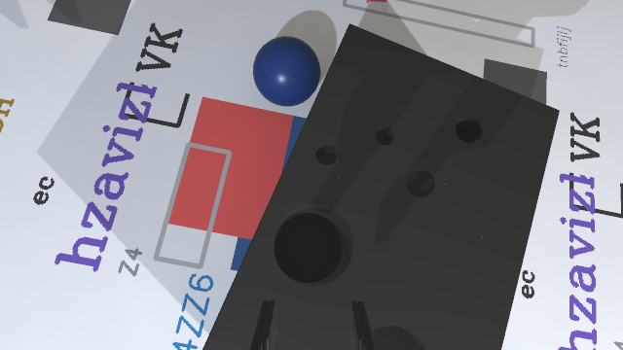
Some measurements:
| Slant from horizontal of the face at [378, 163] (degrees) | 0 |
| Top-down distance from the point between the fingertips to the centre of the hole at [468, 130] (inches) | 4.4 |
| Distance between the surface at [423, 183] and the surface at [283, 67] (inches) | 3.7 |
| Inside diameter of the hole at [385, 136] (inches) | 0.4 |
